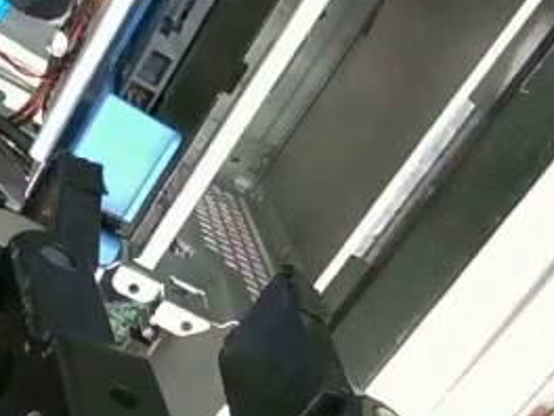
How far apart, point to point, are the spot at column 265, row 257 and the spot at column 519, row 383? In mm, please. 215 mm
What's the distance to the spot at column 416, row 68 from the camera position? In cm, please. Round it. 28 cm
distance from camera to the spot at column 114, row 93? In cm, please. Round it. 20 cm
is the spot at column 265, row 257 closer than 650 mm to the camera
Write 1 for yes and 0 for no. 1
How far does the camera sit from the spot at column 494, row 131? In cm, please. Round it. 20 cm
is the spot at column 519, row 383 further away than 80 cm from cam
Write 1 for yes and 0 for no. 0
